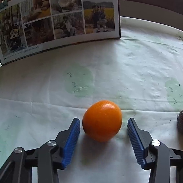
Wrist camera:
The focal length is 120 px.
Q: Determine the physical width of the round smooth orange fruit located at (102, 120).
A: Something like 4.0 cm.
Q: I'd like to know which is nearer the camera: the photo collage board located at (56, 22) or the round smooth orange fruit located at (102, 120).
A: The round smooth orange fruit is in front.
